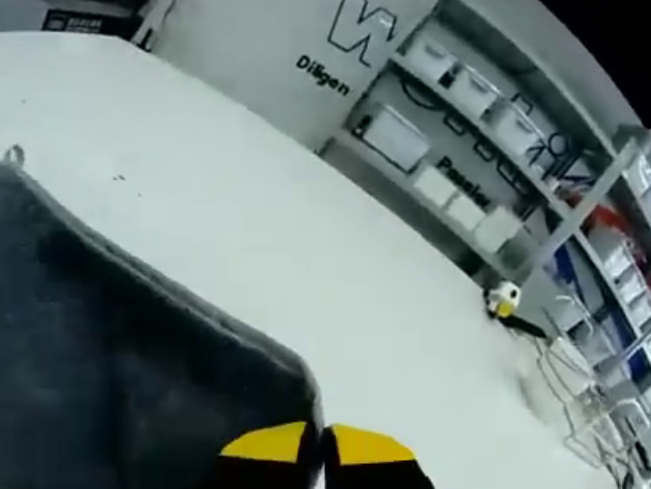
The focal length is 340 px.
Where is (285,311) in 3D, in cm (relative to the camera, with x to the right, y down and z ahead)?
(-3.7, 6.3, 31.3)

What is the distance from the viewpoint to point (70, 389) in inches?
4.74

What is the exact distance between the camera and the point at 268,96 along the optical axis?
2.371 meters

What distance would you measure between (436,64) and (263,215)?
1.833 meters

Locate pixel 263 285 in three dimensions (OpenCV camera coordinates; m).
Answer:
(-0.060, 0.040, 0.322)

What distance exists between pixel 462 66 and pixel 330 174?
154.5 cm

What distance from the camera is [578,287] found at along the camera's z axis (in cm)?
246.4

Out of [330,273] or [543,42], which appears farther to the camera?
[543,42]

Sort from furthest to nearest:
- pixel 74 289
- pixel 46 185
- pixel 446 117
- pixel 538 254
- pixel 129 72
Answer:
1. pixel 446 117
2. pixel 538 254
3. pixel 129 72
4. pixel 46 185
5. pixel 74 289

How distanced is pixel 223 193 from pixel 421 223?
2.223 metres

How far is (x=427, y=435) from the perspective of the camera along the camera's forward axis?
291 mm

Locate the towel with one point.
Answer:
[5, 336]

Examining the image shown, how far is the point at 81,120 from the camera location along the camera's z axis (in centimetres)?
33.9

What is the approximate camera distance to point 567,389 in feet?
1.515

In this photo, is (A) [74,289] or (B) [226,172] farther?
(B) [226,172]

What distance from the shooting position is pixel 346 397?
0.272 metres

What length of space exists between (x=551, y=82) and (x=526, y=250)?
3.839 feet

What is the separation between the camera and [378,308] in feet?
1.407
